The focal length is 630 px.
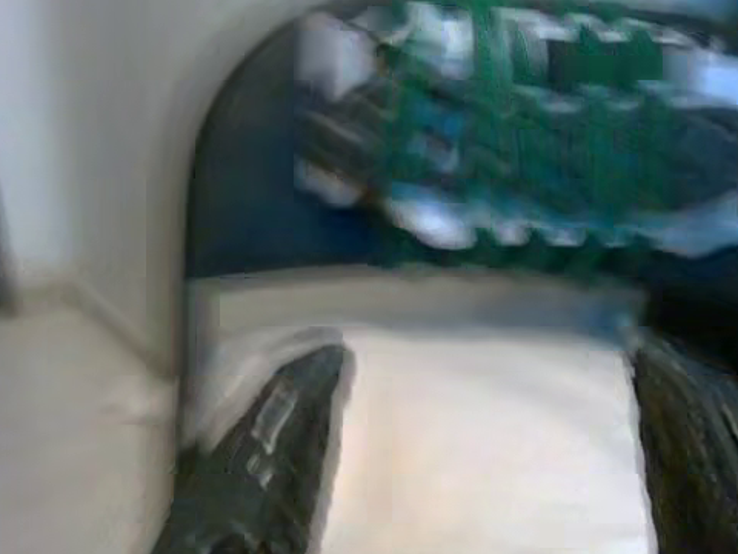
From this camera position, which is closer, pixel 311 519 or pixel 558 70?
pixel 311 519

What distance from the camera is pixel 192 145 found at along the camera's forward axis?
13.43 inches

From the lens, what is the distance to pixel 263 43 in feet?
1.11

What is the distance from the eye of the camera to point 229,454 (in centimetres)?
7.8

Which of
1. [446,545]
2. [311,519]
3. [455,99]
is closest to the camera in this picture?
[311,519]

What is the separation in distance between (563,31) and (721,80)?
8.8cm

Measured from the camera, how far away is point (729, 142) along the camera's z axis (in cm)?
32.0

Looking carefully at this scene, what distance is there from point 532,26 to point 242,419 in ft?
0.98

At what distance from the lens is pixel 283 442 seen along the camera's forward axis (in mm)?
80

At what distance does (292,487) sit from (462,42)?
28.1 cm

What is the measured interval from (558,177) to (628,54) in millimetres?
76

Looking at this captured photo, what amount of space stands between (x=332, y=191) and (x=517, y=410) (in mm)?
147

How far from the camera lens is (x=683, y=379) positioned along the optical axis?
8.5 cm

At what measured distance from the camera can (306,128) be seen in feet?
1.09

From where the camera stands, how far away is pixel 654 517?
0.295 feet

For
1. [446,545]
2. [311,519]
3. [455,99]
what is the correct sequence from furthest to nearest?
[455,99], [446,545], [311,519]

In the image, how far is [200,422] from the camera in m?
0.35

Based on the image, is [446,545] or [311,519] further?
[446,545]

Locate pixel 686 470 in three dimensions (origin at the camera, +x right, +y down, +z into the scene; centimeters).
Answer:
(4.1, 2.5, 8.0)

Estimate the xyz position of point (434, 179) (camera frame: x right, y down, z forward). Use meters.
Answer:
(0.034, -0.049, 0.316)

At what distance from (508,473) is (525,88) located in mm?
189

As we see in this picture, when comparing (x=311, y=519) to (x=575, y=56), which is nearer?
(x=311, y=519)

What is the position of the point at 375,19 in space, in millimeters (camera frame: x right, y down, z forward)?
(4, -135, 322)
